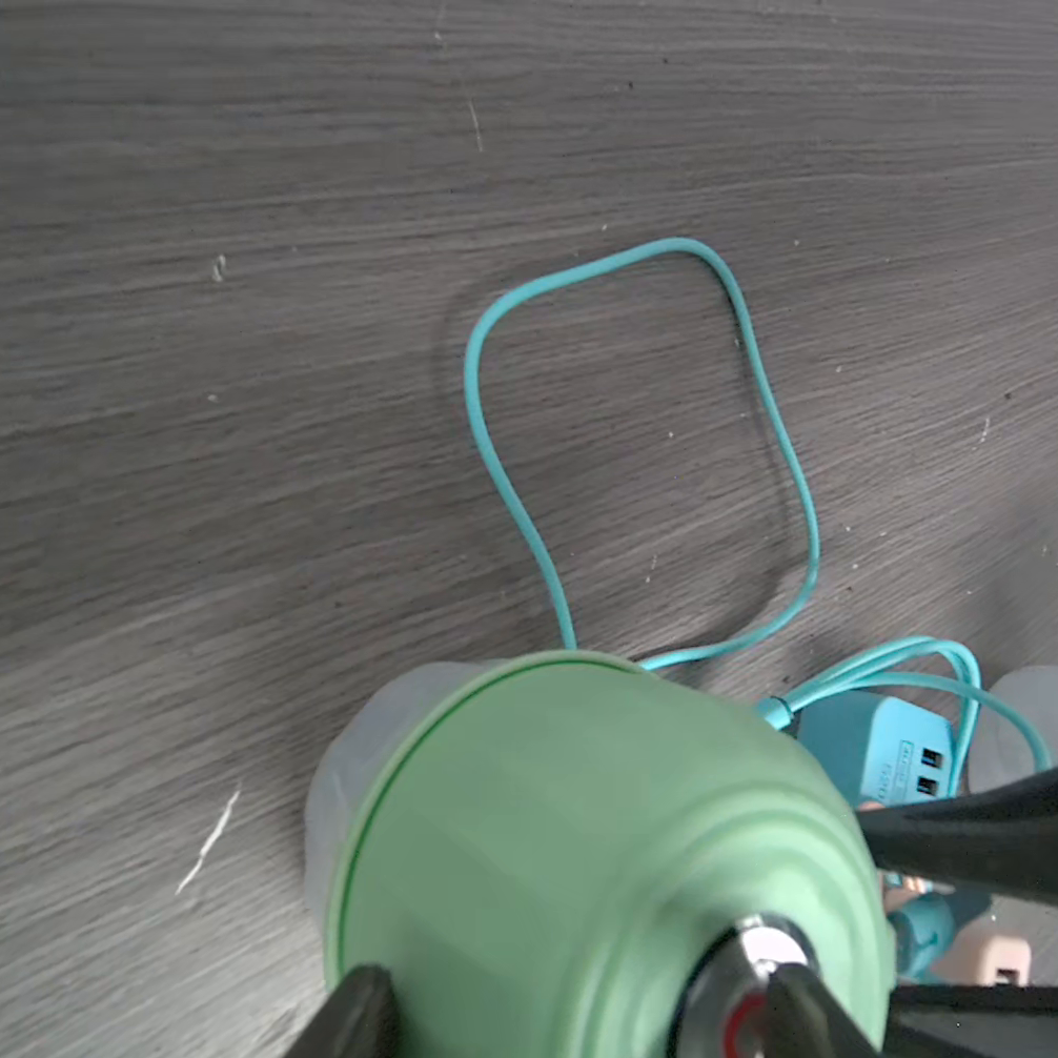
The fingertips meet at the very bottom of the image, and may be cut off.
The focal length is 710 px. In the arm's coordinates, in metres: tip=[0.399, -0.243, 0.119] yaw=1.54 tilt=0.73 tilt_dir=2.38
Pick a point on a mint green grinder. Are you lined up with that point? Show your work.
Mint green grinder: pixel (581, 848)
Where the gripper would land, going straight down: (569, 1006)
Error right in the picture ≈ -0.005 m
Error up in the picture ≈ 0.023 m
Picture right, in the arm's axes = (cos(yaw), sin(yaw)) = (cos(1.54), sin(1.54)) = (0.031, 1.000)
Picture up, in the arm's axes = (-sin(yaw), cos(yaw)) = (-1.000, 0.031)
Move = error right × picture right + error up × picture up = -0.005 × (0.031, 1.000) + 0.023 × (-1.000, 0.031) = (-0.023, -0.004) m
Goal = tip + move = (0.399, -0.243) + (-0.023, -0.004) = (0.376, -0.247) m
Distance to move = √((-0.023)² + (-0.004)²) = 0.023 m
Lined up (within 0.02 m)? 0.023 ≥ 0.02, so no
